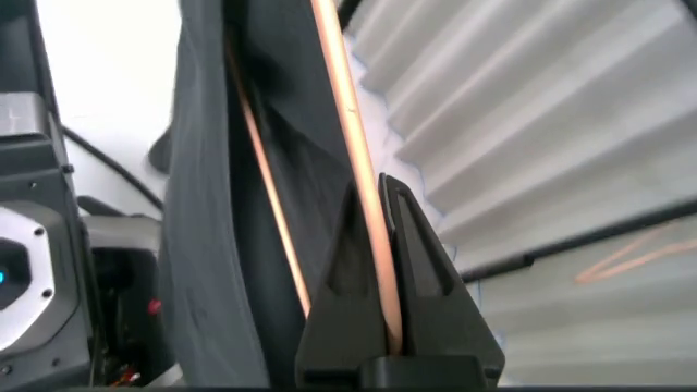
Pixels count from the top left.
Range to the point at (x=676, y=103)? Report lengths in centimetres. 85.6 centimetres, roughly.
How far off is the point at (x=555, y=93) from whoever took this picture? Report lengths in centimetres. Maybe 108.6 centimetres.
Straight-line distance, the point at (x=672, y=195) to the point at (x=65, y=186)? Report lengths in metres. approx 1.259 metres
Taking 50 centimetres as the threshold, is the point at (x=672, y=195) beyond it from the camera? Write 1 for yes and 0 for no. 1
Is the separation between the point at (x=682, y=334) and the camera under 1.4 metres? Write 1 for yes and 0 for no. 1
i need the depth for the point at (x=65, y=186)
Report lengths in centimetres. Roughly 36.7 centimetres from the viewpoint.
